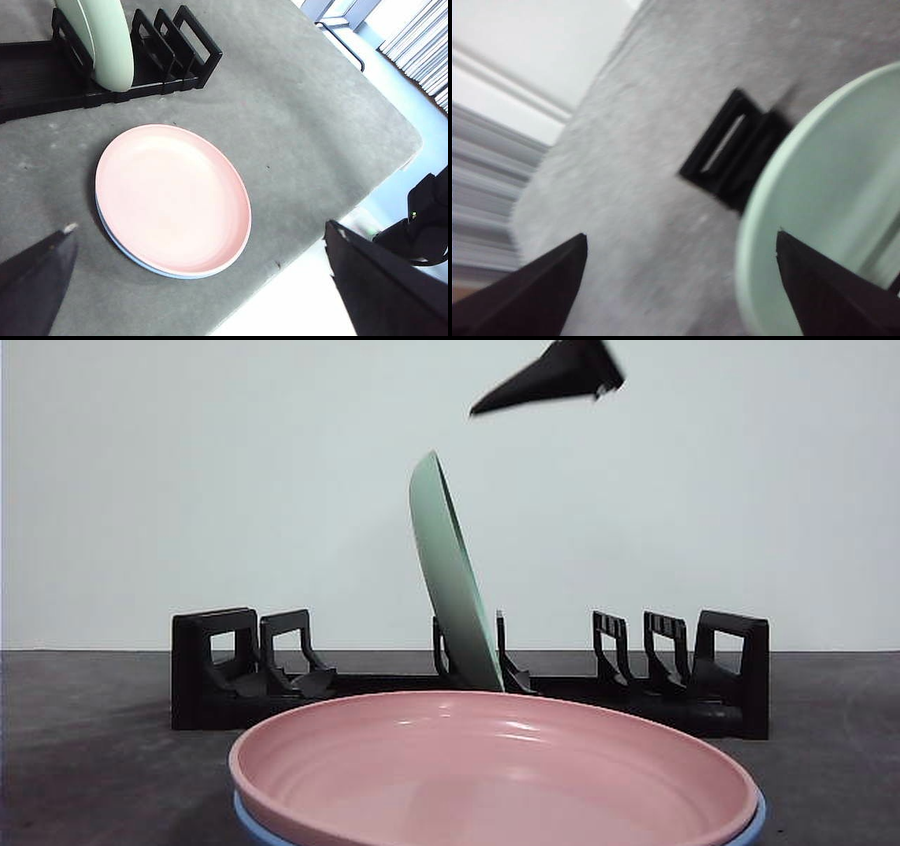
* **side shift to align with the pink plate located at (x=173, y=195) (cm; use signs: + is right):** -3.8
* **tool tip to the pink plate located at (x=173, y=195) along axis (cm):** 30.3
